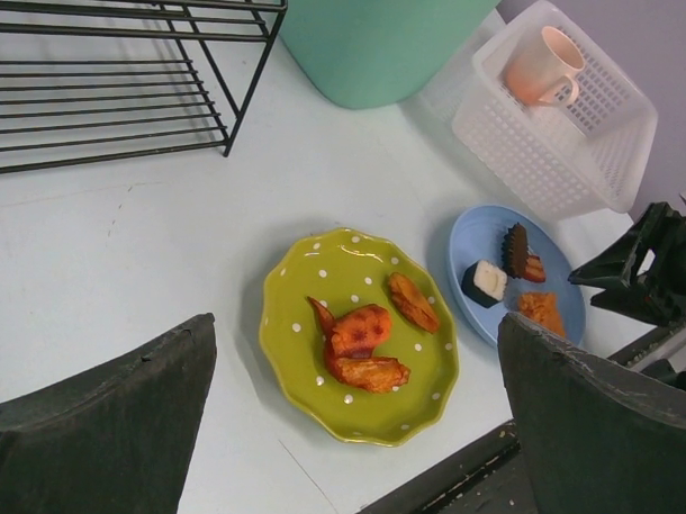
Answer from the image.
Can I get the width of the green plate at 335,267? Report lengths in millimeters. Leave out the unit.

191

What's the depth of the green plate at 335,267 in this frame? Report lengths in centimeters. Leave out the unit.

45.3

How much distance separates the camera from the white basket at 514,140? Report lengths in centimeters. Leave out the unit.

57.4

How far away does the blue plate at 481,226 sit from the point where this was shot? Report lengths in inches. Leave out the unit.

22.7

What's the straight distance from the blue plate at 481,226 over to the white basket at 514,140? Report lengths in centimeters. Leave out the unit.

11.0

